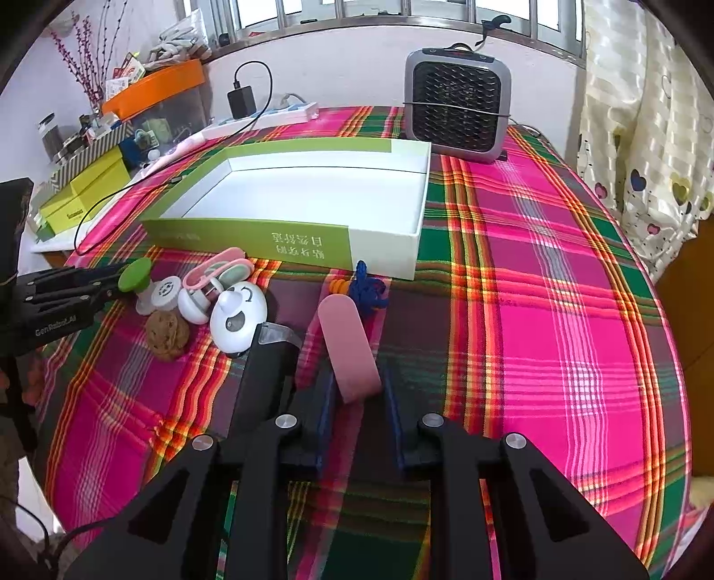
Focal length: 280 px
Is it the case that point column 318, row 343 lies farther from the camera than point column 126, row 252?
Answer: no
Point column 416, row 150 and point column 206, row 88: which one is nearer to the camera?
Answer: point column 416, row 150
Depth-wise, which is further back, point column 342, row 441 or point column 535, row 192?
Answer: point column 535, row 192
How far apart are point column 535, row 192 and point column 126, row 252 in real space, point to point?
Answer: 44.8 cm
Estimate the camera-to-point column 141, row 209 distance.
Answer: 28.5 cm
